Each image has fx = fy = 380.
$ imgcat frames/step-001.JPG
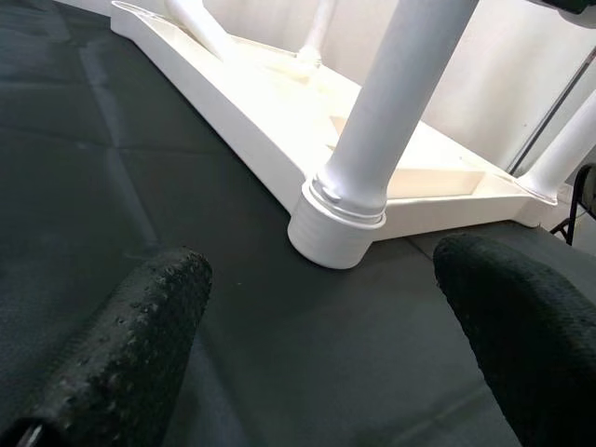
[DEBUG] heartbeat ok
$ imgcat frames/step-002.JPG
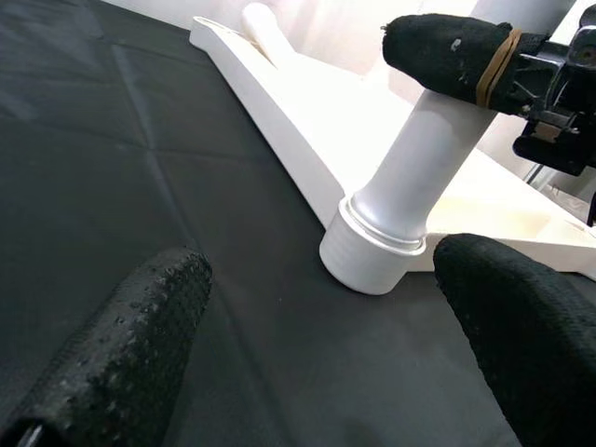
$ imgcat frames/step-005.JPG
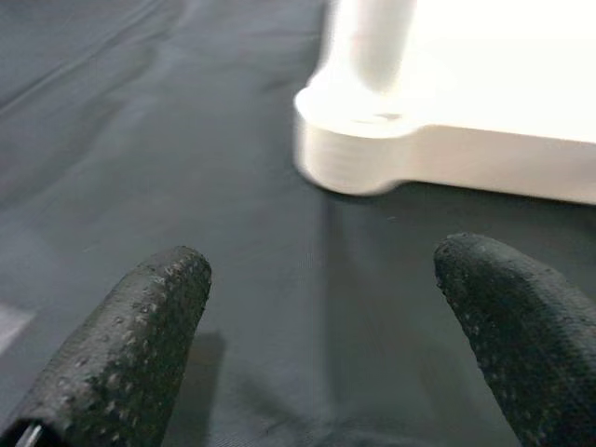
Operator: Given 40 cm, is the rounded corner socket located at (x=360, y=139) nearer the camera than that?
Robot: yes
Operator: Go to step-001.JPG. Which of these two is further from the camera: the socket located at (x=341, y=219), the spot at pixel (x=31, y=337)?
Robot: My answer is the socket located at (x=341, y=219).
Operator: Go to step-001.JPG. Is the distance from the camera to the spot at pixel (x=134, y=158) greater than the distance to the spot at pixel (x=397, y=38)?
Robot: yes
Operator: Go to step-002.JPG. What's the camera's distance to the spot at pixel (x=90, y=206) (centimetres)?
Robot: Approximately 19.6 cm.
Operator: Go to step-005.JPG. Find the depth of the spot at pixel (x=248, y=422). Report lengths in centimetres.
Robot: Around 11.6 cm.
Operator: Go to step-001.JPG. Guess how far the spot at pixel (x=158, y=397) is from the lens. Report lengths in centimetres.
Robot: Approximately 6.7 cm.
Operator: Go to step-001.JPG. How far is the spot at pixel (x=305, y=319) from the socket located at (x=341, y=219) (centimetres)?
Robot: Roughly 6.2 cm.
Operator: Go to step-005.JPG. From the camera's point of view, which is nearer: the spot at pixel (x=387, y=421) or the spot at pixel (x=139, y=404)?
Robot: The spot at pixel (x=139, y=404).
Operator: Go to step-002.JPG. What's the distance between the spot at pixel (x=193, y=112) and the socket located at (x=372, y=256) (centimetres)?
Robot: ~23.3 cm
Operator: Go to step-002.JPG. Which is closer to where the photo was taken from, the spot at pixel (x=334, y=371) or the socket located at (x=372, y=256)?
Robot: The spot at pixel (x=334, y=371) is closest.
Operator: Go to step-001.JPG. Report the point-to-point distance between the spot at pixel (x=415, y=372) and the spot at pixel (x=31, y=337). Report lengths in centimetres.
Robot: That's roughly 16.8 cm.
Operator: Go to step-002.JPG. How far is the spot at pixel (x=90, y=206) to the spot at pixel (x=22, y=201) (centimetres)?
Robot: That's roughly 2.9 cm.
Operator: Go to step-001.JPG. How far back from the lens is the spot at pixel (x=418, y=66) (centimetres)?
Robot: 18.5 cm.
